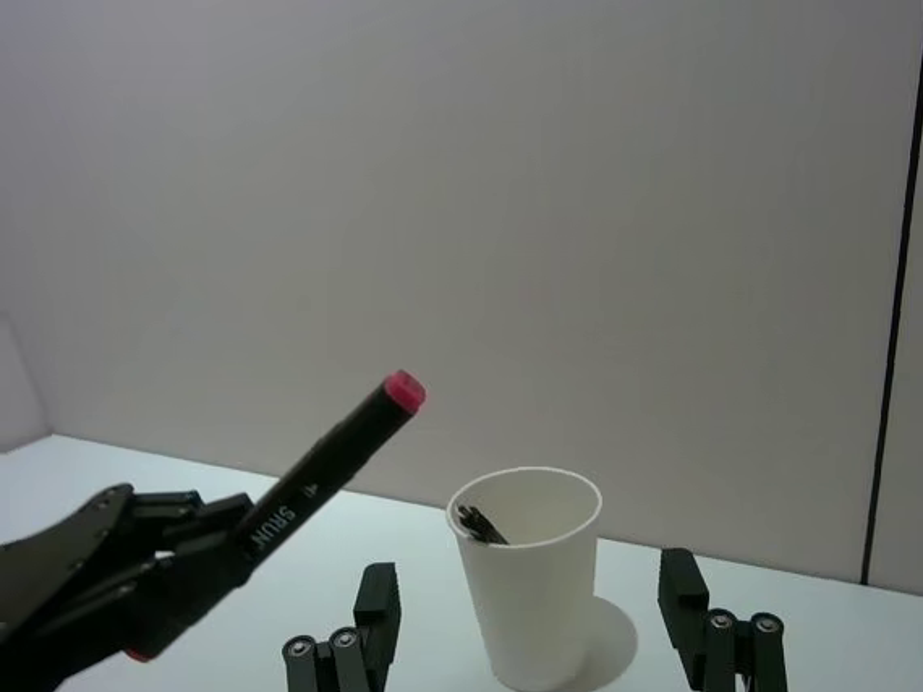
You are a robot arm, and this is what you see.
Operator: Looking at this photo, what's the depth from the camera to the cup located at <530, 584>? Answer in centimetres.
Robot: It's about 33.5 centimetres away.
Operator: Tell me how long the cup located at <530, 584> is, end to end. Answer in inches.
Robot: It measures roughly 5.2 inches.
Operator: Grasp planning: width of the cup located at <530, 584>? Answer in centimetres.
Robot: About 7.1 centimetres.
